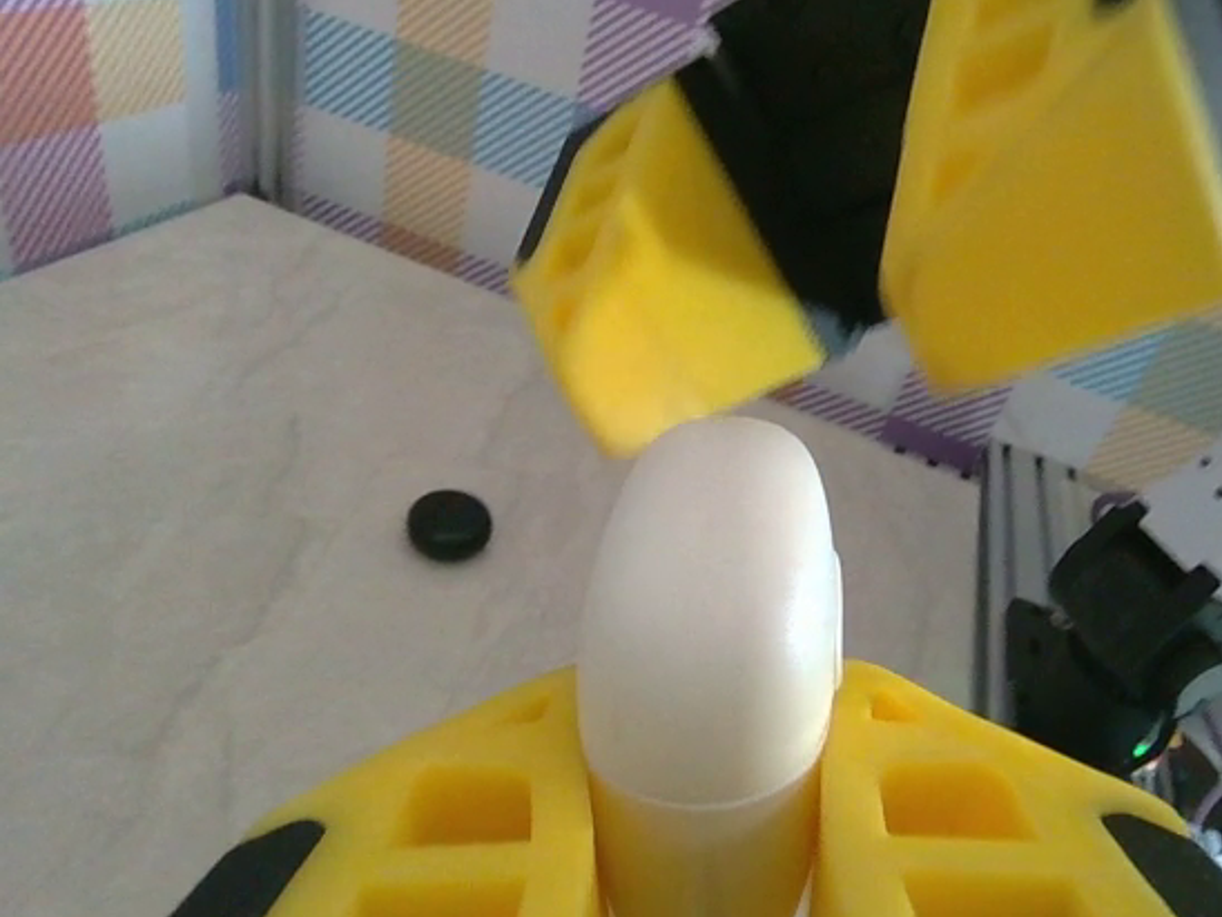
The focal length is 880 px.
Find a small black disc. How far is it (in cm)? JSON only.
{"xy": [449, 523], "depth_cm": 50.3}
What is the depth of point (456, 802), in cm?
6.8
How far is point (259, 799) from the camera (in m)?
0.366
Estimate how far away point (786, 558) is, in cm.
6.9
